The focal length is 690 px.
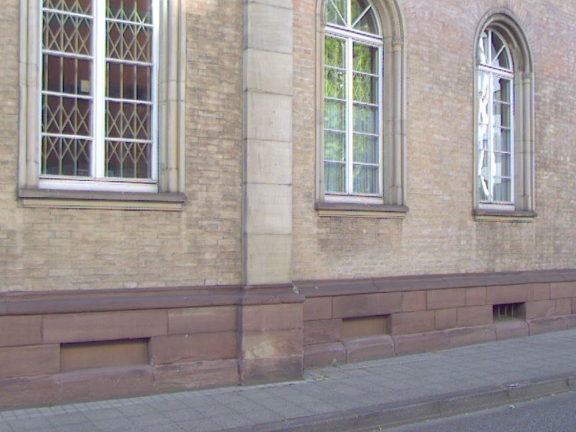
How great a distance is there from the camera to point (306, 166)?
25.7 feet

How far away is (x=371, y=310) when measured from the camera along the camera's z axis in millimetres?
8549

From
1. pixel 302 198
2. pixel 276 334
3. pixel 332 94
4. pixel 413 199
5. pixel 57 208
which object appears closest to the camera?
pixel 57 208

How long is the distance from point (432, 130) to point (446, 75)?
2.70 feet

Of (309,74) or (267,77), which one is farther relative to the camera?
(309,74)

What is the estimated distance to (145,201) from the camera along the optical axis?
642 centimetres

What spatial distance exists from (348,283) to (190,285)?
225 centimetres

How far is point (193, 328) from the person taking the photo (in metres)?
6.60

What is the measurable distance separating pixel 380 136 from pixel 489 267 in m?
2.71

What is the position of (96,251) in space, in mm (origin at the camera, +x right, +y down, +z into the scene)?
(-1749, 309, 6191)

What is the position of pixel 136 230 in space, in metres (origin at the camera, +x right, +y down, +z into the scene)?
(-1.42, 0.13, 6.39)

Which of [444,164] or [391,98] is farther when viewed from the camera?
[444,164]

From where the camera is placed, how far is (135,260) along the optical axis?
250 inches

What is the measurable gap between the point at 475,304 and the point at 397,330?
1.70m

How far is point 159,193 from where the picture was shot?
6.47 m

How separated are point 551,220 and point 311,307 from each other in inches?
210

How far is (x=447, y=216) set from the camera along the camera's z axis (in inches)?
375

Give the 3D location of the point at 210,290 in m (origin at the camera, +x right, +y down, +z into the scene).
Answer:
(-0.77, 0.71, 6.80)

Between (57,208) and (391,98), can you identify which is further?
(391,98)

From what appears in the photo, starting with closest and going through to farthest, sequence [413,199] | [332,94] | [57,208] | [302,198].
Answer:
[57,208]
[302,198]
[332,94]
[413,199]

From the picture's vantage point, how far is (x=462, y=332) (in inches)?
373

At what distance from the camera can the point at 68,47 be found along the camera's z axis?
257 inches

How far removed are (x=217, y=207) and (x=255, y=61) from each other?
148 cm
